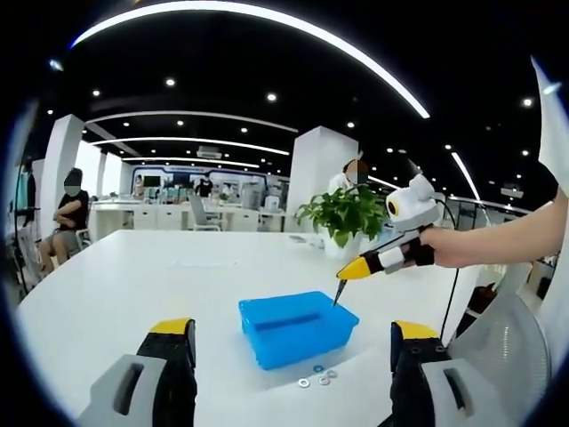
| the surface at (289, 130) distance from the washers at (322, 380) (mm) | 4106 |
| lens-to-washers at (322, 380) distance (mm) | 196 |
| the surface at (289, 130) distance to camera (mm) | 3555 |
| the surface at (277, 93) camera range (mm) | 2322 |
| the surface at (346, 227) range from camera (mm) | 734 |
